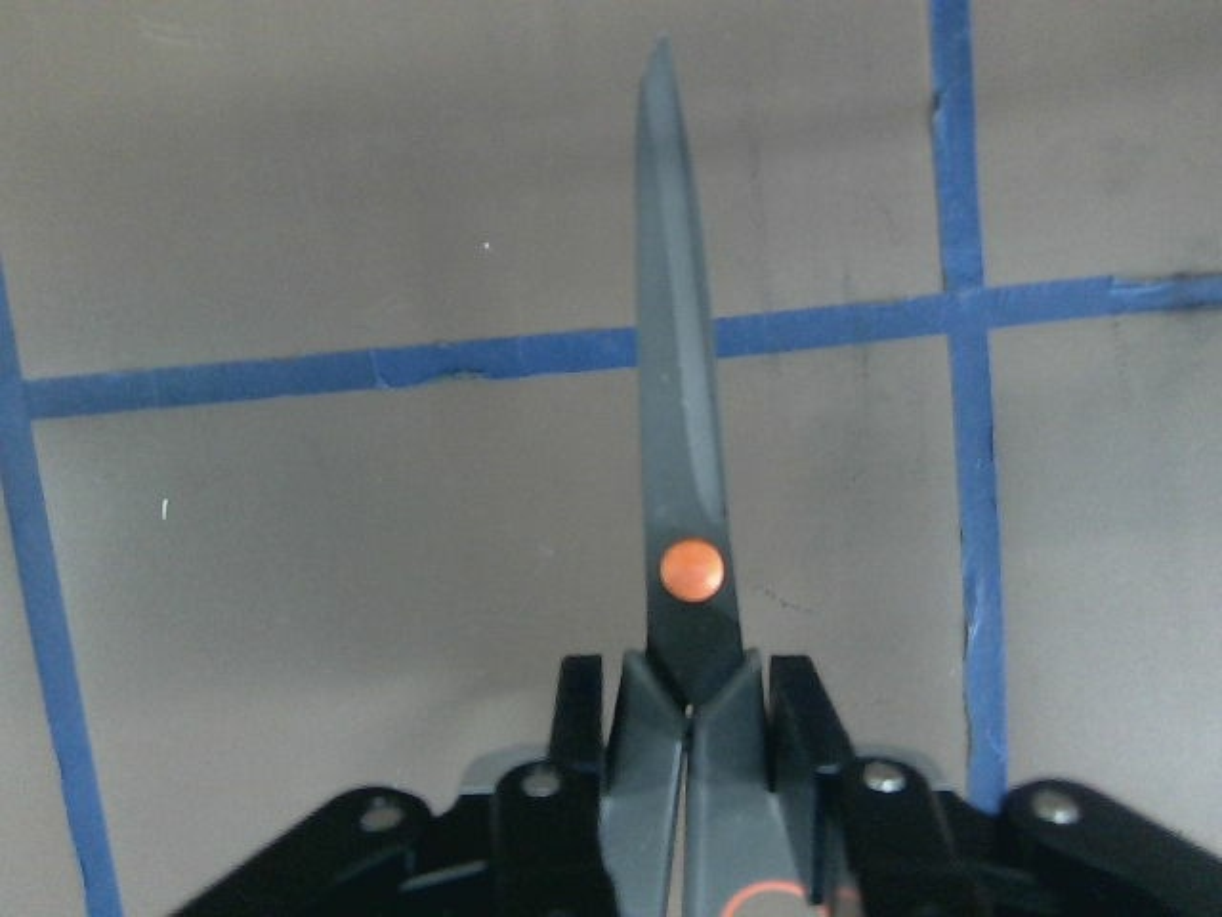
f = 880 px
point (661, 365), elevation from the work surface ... 7.5 cm
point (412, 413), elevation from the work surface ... 0.0 cm
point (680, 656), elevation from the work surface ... 8.2 cm
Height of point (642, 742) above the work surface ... 8.7 cm
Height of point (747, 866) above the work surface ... 8.9 cm
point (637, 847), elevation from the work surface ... 9.1 cm
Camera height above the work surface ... 22.3 cm
